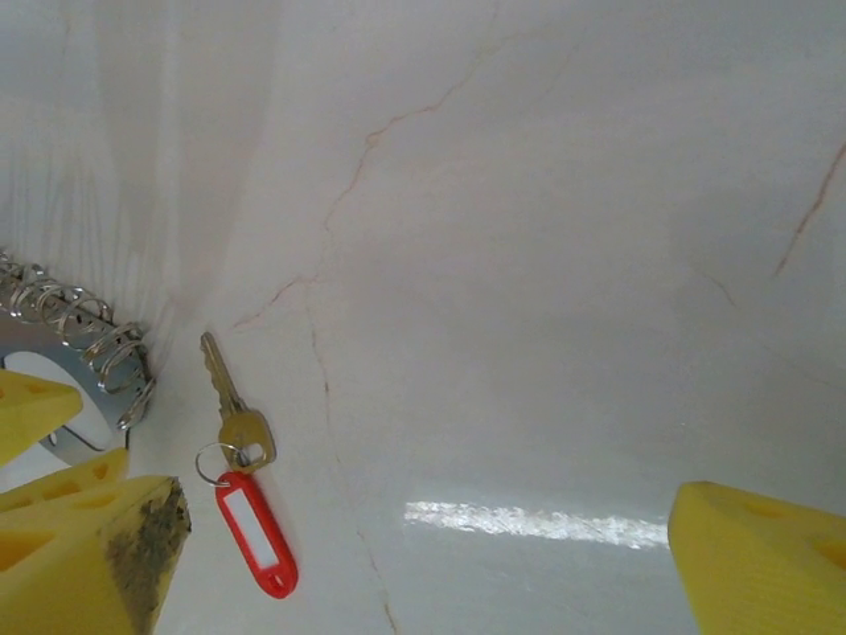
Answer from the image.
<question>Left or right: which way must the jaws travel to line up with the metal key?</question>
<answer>Left</answer>
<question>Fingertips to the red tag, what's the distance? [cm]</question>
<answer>11.9 cm</answer>
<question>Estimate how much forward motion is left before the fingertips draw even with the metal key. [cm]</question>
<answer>7.7 cm</answer>
